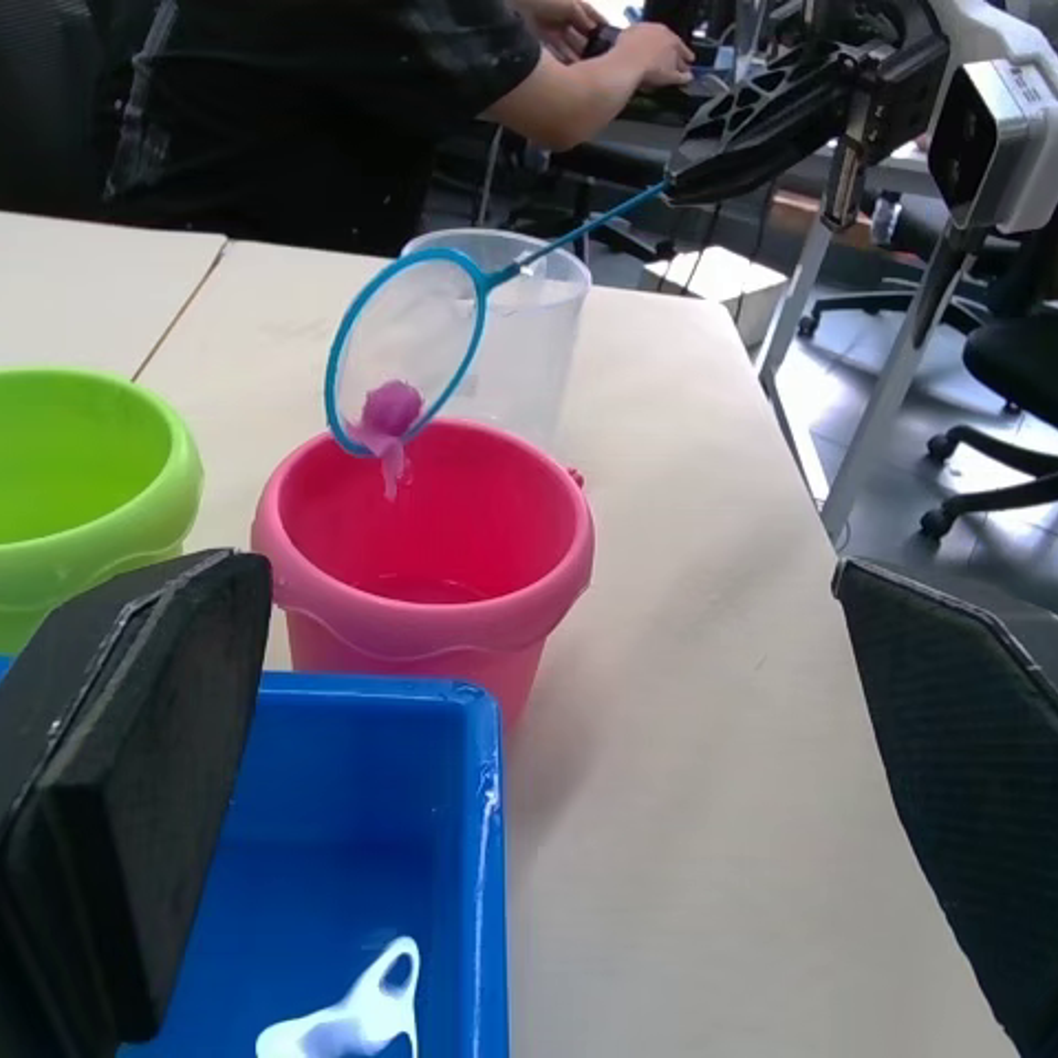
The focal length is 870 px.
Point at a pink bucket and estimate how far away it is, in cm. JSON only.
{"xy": [452, 578], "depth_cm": 36.3}
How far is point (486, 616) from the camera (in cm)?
27.4
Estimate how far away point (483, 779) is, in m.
0.215
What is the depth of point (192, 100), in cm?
86.0
